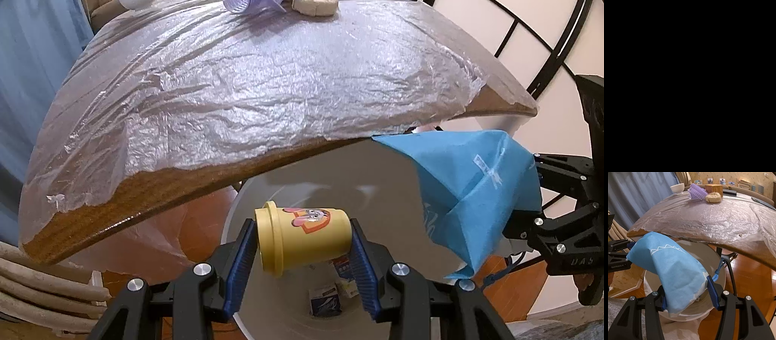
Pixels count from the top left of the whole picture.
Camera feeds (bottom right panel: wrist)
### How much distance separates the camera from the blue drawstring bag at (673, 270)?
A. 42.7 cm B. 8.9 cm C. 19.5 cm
B

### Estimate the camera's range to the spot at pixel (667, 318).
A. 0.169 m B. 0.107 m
A

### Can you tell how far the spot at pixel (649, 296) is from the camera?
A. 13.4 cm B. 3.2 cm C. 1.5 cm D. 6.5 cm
D

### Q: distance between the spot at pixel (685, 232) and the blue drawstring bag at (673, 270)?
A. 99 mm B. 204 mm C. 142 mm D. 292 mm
A

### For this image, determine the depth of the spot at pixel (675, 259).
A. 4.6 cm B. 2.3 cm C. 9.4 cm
C

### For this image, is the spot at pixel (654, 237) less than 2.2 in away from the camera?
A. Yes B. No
B

